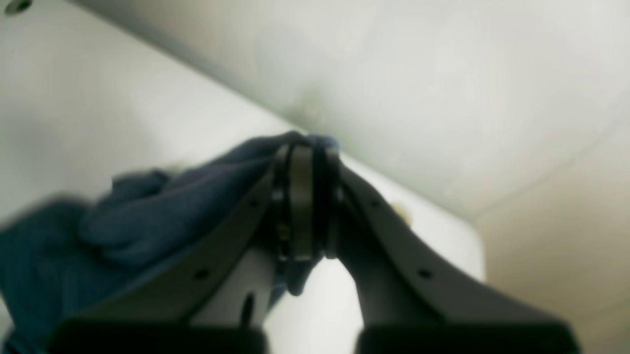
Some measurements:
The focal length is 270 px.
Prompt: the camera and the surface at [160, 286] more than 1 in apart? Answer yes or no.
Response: Yes.

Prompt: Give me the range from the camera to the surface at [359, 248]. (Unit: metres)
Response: 0.081 m.

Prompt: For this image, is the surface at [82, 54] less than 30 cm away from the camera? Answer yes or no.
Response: No.

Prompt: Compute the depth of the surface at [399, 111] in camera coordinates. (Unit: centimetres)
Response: 54.6 cm.

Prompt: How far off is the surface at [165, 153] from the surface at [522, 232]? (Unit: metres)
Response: 0.783 m.

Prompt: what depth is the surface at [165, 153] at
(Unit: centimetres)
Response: 44.3 cm.

